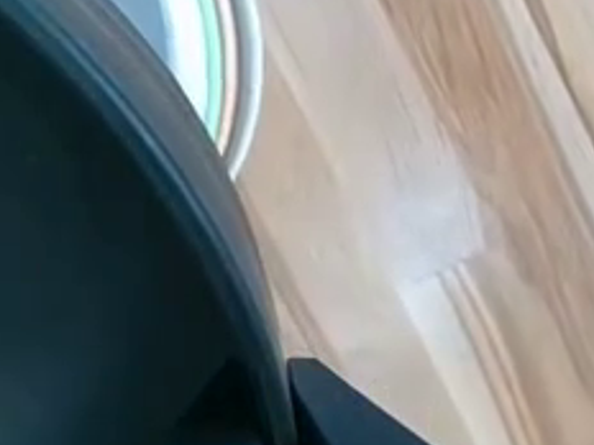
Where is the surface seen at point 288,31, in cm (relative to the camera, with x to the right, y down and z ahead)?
(-0.4, -6.9, 30.7)

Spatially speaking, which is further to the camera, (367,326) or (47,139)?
(367,326)

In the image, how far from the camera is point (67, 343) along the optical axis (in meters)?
0.127

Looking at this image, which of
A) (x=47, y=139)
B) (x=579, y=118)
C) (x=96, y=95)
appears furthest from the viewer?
(x=579, y=118)

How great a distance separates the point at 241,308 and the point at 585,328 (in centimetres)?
26.6

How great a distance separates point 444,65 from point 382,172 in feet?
0.145

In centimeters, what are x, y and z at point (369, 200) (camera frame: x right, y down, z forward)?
(2.6, -0.8, 32.0)

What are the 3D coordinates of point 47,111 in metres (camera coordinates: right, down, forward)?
(-0.034, -0.015, 0.112)

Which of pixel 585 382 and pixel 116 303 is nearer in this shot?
pixel 116 303

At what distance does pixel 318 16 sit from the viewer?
305mm

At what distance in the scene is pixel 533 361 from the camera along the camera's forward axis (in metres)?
0.329

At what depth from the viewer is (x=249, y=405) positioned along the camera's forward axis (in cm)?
8.8

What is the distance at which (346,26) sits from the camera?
11.98 inches

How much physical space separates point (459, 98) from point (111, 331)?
210mm

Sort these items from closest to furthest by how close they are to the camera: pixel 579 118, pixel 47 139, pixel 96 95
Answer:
pixel 96 95
pixel 47 139
pixel 579 118

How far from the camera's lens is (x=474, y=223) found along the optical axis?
1.041 feet

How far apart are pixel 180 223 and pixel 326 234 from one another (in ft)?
0.810

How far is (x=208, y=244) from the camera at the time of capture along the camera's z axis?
8.1 centimetres

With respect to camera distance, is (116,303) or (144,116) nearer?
(144,116)

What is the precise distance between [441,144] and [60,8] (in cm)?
24.3

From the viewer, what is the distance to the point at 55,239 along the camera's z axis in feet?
0.396

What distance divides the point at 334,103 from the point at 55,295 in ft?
0.663

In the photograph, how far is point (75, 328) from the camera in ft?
0.412
